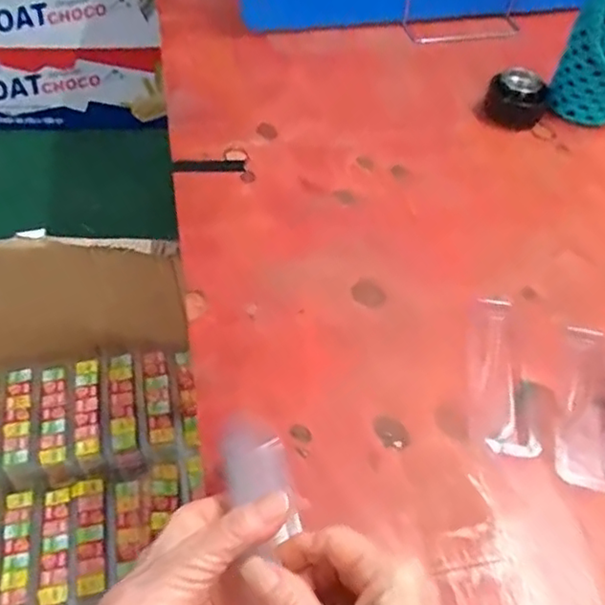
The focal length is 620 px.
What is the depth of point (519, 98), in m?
0.64
